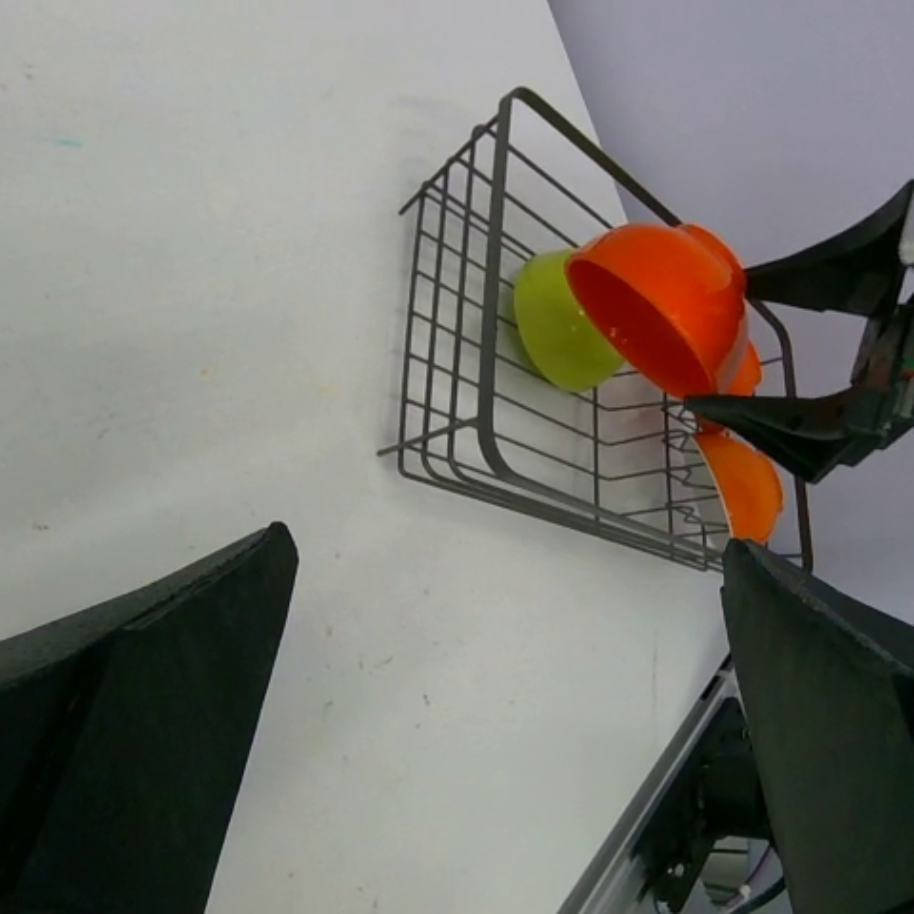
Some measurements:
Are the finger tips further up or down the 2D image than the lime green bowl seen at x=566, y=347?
The finger tips are further down in the 2D image.
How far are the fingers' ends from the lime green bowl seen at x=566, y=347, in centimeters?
Something like 39.8 centimeters.
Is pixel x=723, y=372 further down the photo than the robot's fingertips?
No.
